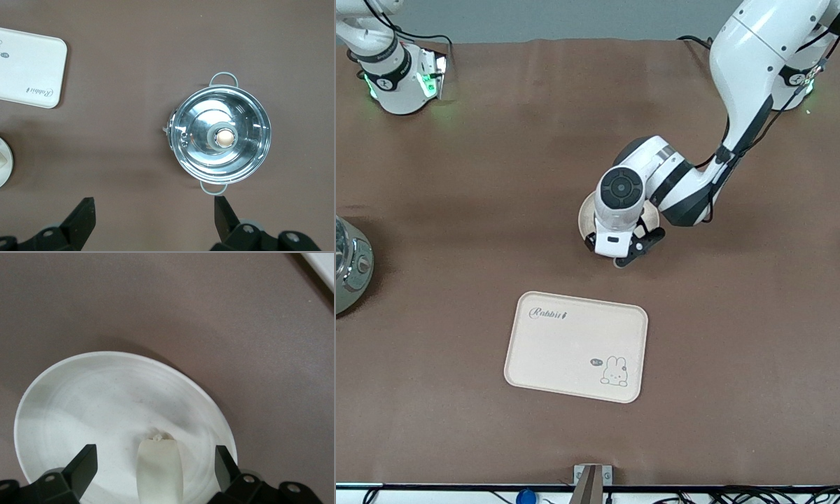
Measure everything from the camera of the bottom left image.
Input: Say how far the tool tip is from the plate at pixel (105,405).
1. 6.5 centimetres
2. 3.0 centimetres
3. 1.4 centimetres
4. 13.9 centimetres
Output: 1
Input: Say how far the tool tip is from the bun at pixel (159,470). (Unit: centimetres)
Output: 1.1 centimetres
